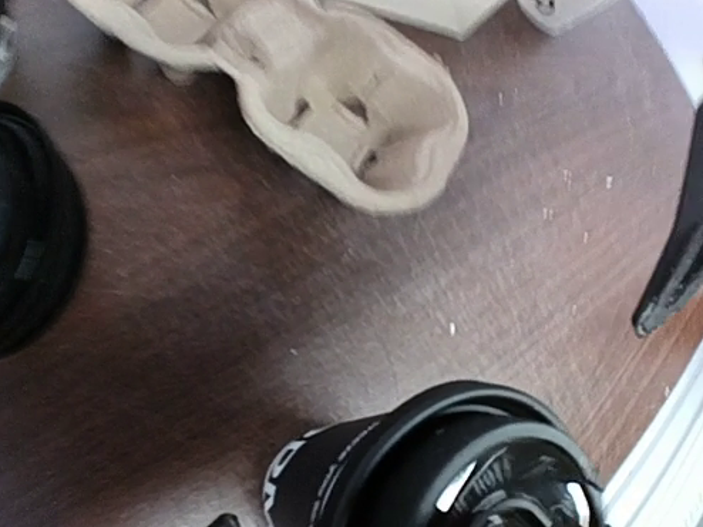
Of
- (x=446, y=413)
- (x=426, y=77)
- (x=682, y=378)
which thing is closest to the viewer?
(x=446, y=413)

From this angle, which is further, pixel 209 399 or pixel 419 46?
pixel 419 46

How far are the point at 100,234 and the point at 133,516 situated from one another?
0.118m

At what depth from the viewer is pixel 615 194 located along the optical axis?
0.363 meters

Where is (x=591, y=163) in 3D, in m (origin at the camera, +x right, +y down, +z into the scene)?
(0.197, -0.086, 0.359)

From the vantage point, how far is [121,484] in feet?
0.540

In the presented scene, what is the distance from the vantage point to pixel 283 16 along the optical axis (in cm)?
20.8

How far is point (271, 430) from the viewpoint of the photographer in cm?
19.8

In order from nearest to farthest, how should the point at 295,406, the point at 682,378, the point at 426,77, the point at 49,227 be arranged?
the point at 49,227
the point at 295,406
the point at 426,77
the point at 682,378

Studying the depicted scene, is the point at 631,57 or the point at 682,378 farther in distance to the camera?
the point at 631,57

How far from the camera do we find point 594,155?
36.4 centimetres

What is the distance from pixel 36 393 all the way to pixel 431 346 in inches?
7.45

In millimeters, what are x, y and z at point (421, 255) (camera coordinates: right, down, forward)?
(38, -4, 257)

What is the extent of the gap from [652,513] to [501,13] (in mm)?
433

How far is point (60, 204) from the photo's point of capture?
13.6 cm

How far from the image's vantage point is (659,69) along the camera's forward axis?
517 mm

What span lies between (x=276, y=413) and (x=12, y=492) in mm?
121

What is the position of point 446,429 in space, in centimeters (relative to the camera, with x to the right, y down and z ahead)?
(2.1, 3.8, 10.3)

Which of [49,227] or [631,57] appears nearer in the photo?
[49,227]

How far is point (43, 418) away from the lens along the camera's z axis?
15.9 cm

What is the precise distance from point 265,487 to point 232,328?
69mm

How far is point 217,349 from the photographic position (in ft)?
0.650

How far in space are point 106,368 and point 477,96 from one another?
0.283 meters
